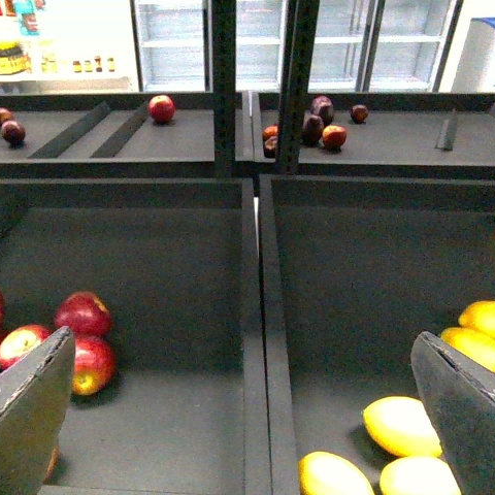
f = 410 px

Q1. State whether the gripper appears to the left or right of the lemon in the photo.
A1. left

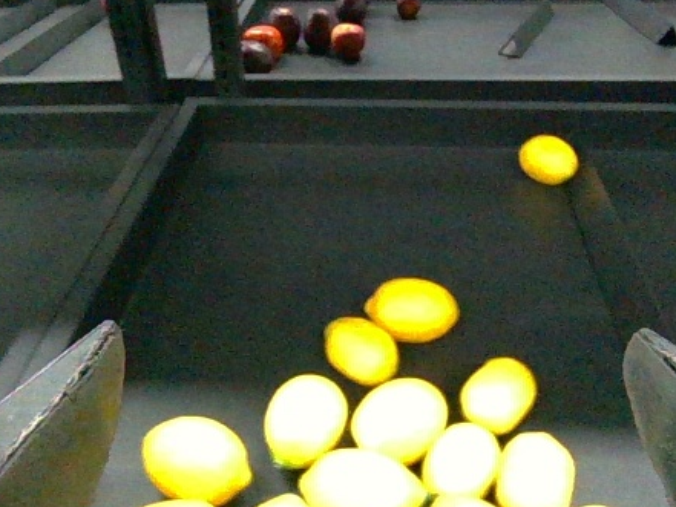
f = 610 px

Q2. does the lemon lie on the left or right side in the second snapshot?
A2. left

